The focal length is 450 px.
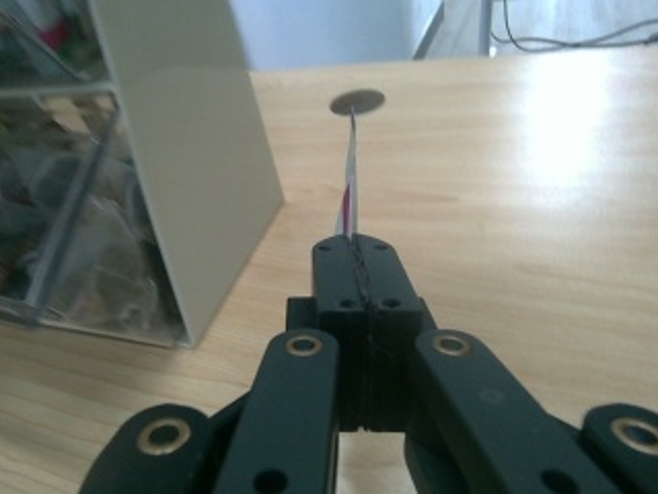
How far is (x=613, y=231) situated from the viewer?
0.241 metres

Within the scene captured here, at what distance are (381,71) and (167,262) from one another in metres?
0.324

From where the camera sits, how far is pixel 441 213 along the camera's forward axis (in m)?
0.275

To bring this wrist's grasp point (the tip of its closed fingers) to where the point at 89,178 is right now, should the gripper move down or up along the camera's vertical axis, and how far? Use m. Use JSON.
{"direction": "up", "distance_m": 0.032}

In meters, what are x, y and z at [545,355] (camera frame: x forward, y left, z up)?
(0.198, -0.094, -0.047)

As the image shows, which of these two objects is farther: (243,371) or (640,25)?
(640,25)

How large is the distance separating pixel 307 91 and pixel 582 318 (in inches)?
12.79

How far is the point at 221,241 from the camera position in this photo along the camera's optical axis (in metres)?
0.243

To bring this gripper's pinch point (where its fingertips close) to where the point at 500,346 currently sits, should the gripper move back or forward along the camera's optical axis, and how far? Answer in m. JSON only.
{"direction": "forward", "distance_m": 0.090}

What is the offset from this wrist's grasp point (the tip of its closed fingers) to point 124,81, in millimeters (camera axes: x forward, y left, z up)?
(55, 83, 70)

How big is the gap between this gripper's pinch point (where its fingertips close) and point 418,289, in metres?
0.130

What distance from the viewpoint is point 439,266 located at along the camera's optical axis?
9.60 inches

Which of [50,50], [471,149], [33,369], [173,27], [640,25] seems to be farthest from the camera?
[640,25]

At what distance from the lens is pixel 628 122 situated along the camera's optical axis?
307mm

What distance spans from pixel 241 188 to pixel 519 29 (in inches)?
85.40

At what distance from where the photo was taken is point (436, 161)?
1.030ft

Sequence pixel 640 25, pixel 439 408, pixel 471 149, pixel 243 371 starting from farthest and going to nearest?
pixel 640 25
pixel 471 149
pixel 243 371
pixel 439 408

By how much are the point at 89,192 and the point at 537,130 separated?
0.290 meters

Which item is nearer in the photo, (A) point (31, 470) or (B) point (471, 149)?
(A) point (31, 470)

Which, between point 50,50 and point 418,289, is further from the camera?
point 418,289

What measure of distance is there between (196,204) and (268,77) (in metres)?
0.313

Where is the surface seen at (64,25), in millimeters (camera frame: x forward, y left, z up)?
(153, 94, 78)

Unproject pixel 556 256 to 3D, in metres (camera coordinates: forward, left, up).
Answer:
(0.235, -0.117, -0.005)

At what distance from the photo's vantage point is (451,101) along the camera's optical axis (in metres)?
0.371

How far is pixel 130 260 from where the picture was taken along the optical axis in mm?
196

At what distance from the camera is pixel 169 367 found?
224 millimetres

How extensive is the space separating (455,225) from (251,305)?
0.414ft
